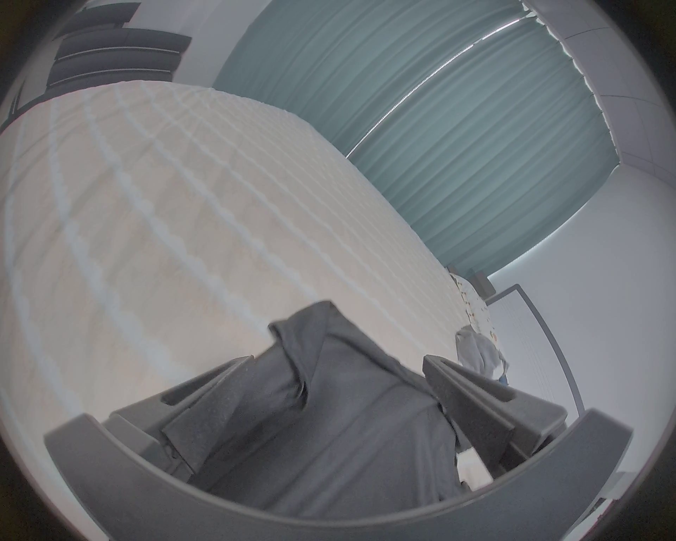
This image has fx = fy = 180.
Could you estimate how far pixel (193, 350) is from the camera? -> About 11.0 centimeters.
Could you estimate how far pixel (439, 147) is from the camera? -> About 109.7 centimeters.
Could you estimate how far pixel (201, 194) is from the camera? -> About 18.3 centimeters.
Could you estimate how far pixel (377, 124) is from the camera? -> About 112.7 centimeters.
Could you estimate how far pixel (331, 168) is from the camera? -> About 63.5 centimeters.
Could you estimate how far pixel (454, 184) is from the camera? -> About 121.0 centimeters.
